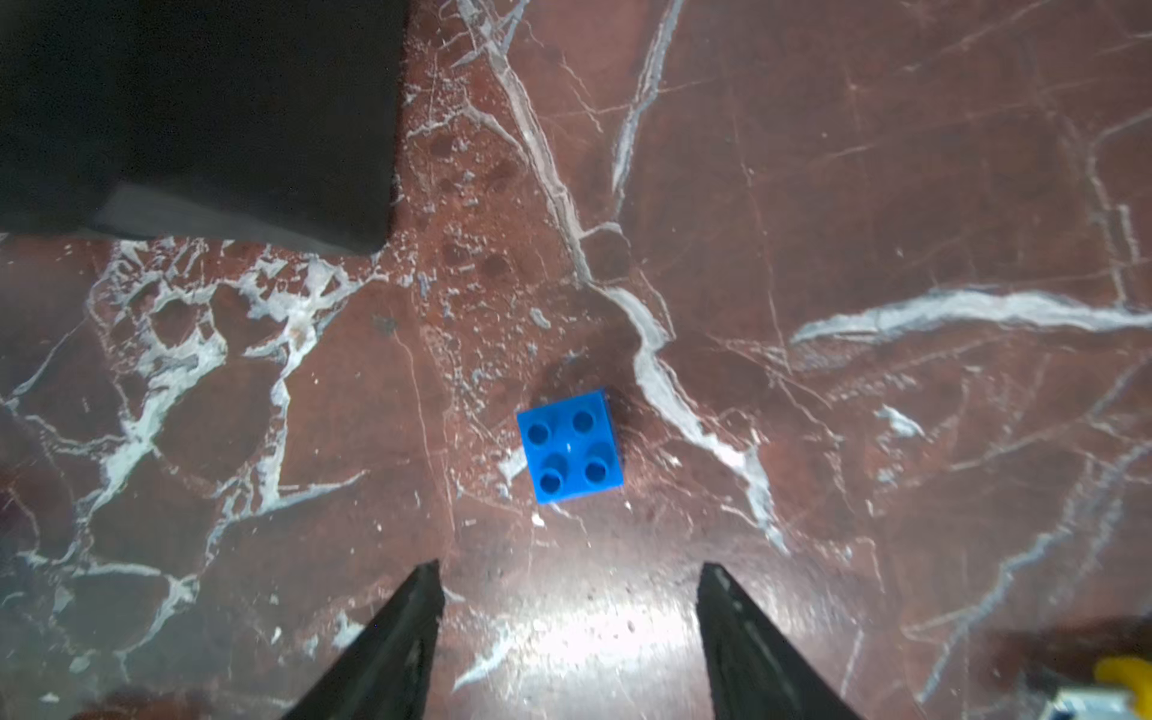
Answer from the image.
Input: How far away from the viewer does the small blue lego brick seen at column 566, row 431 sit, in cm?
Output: 14.3 cm
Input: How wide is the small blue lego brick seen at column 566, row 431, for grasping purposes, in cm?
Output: 3.2 cm
